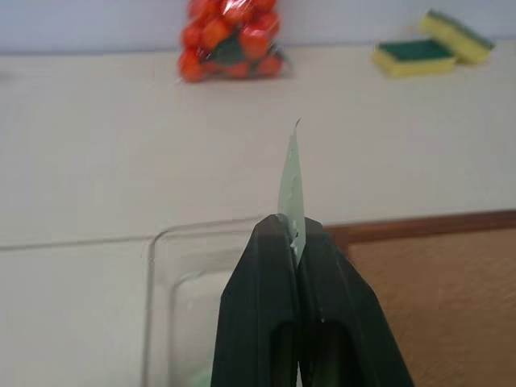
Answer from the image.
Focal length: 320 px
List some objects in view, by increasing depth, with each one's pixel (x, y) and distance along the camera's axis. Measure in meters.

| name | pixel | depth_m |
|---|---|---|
| bag of red tomatoes | [233, 39] | 0.412 |
| yellow green sponge | [425, 56] | 0.471 |
| yellow green sponge | [469, 47] | 0.474 |

